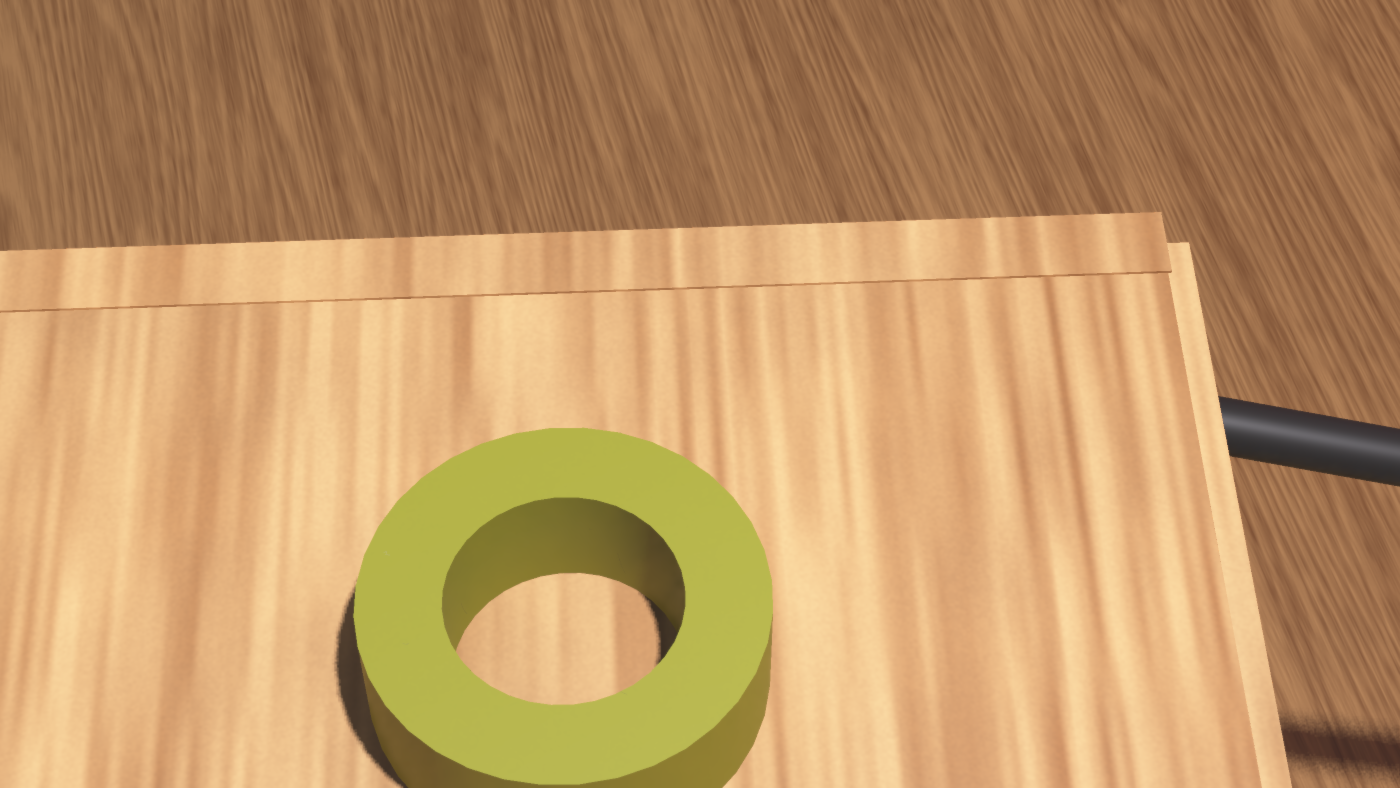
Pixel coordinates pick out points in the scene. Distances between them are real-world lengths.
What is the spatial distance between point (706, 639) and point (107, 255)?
0.399 ft

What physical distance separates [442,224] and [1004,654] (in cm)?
56.4

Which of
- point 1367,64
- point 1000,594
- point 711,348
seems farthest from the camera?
point 1367,64

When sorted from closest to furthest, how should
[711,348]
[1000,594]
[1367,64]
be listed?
[1000,594] < [711,348] < [1367,64]

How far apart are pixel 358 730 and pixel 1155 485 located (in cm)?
11.8

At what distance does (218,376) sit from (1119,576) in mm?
134

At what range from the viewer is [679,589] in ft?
1.23

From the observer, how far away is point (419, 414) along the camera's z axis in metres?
0.41

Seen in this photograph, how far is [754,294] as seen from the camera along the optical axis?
0.42 m

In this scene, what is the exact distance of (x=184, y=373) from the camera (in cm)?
41.1

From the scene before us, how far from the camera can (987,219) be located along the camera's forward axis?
0.43 meters

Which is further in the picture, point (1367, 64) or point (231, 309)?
point (1367, 64)

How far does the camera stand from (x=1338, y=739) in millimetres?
811

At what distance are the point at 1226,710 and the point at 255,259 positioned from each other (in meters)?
0.16

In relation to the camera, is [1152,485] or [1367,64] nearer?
[1152,485]

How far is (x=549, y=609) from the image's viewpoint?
0.39 metres

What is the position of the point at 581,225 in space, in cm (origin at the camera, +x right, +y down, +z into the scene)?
(-3.9, -5.6, 92.5)

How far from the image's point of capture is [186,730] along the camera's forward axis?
14.80 inches

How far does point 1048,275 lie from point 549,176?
52.9 centimetres

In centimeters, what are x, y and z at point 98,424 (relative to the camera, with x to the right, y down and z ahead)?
(-8.7, 0.4, 40.6)

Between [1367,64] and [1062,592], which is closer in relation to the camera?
[1062,592]

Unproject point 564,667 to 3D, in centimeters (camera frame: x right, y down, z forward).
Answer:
(-1.9, 3.7, 38.2)

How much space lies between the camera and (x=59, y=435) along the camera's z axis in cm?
40.4
